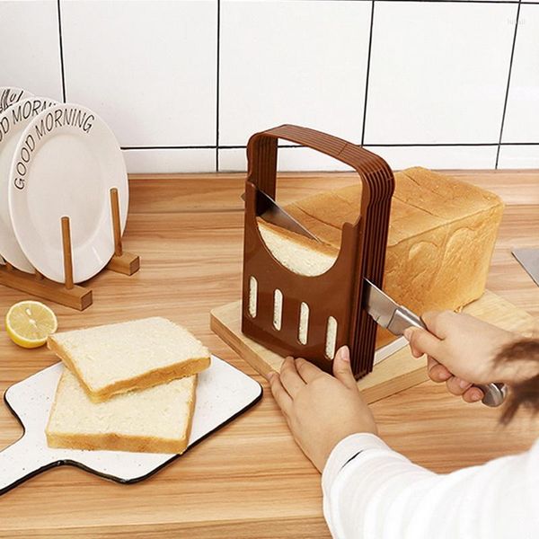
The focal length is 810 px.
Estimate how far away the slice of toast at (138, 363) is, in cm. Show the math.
Edges: (65, 366), (202, 343)
True size ≈ 15.6 cm
Apparent size = √((202 − 65)² + (366 − 343)²) = 139 px
Distance from the camera = focal length × true size / apparent size = 810 × 15.6 / 139 = 90.9 cm
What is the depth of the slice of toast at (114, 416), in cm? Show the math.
Edges: (50, 409), (193, 415)
True size ≈ 14.7 cm
Apparent size = √((193 − 50)² + (415 − 409)²) = 143 px
Distance from the camera = focal length × true size / apparent size = 810 × 14.7 / 143 = 83.3 cm
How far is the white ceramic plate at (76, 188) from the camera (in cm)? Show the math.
Edges: (61, 104), (61, 284)
True size ≈ 24.8 cm
Apparent size = 284 − 104 = 180 px
Distance from the camera = focal length × true size / apparent size = 810 × 24.8 / 180 = 111.6 cm
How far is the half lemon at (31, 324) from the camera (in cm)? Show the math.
Edges: (5, 324), (57, 324)
True size ≈ 6.5 cm
Apparent size = 57 − 5 = 52 px
Distance from the camera = focal length × true size / apparent size = 810 × 6.5 / 52 = 101.2 cm
